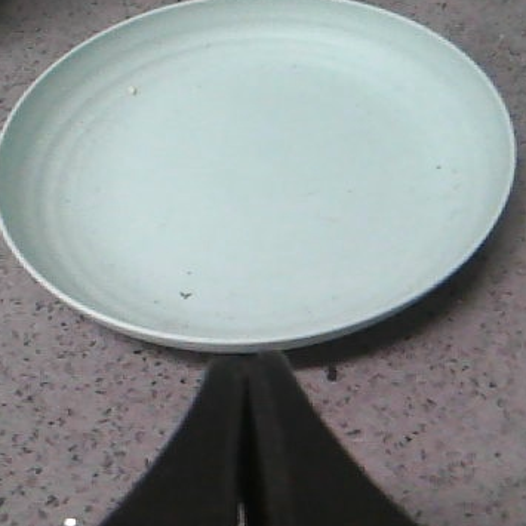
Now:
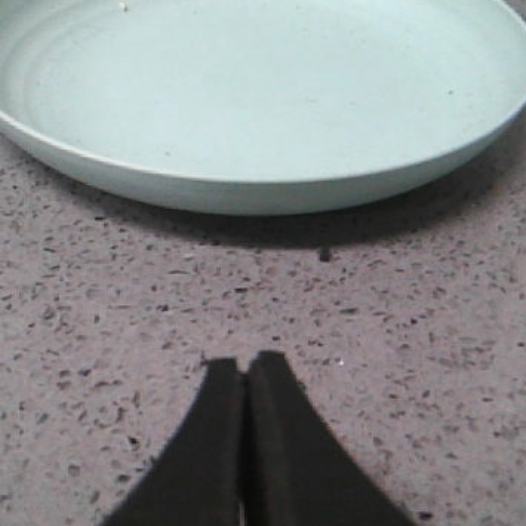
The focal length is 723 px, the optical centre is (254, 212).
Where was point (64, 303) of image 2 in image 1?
[119, 448]
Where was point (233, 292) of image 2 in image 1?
hidden
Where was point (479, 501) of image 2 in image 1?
out of view
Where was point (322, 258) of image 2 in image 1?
[329, 377]
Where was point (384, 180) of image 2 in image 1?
[374, 319]
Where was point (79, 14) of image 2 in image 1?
[92, 110]
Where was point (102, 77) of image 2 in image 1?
[122, 185]
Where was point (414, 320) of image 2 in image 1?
[408, 438]
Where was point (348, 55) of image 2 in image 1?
[343, 129]
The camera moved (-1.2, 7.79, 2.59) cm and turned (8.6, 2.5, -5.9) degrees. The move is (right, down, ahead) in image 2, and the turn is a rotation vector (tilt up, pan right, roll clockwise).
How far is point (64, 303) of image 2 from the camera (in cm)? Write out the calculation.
Same point in image 1: (119, 448)
Lens distortion: small
Without the rotation = (119, 448) rotated by (-8.6, -2.5, 5.9) degrees = (45, 560)
Disparity in y = 560 − 303 = 257 px
Pixels from centre = 560 − 212 = 348 px
Depth = (focal length × move down − pixels from centre × move ahead) / disparity = (723 × 7.79 − 348 × 2.59) / 257 = (5632.17 − 901.32) / 257 = 4730.85 / 257 = 18.4 cm
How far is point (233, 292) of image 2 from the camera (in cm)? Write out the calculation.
Same point in image 1: hidden, so can't triangulate
Depth by eye ≈ 19.0 cm
